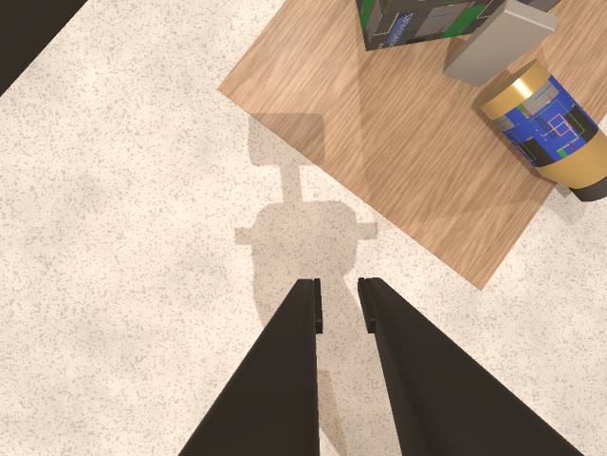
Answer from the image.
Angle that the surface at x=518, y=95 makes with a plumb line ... 49 degrees
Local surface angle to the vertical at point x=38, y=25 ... 0 degrees
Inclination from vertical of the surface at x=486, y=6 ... 0 degrees
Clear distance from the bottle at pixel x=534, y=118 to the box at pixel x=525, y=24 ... 1 centimetre
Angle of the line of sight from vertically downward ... 4 degrees
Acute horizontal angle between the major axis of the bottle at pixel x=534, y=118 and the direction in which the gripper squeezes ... 47 degrees
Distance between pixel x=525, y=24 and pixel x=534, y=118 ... 6 centimetres
